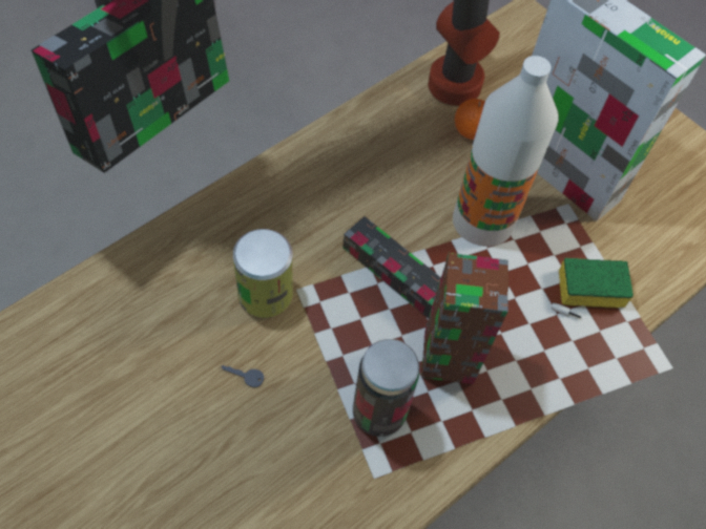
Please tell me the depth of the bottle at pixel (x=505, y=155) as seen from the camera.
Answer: 1.015 m.
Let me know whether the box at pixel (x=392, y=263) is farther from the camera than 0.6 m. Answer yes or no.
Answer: Yes.
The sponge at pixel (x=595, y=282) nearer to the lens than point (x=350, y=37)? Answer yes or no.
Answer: Yes.
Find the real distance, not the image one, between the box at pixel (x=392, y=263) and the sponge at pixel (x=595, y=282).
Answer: 0.271 m.
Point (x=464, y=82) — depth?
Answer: 1.297 m.
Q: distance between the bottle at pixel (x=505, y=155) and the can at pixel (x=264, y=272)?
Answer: 0.324 m.
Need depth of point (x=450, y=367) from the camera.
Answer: 1.043 m.
